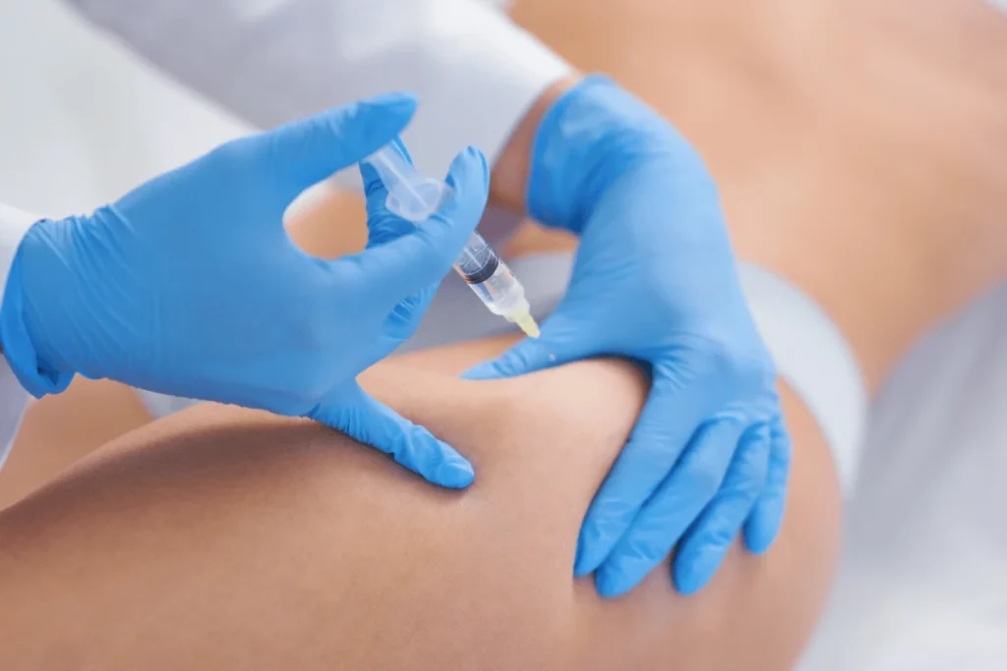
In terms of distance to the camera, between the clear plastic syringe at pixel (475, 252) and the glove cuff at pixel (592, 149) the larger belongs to the glove cuff.
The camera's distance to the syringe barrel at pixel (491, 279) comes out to 47.6 cm.
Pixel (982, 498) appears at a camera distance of 75.8 cm.
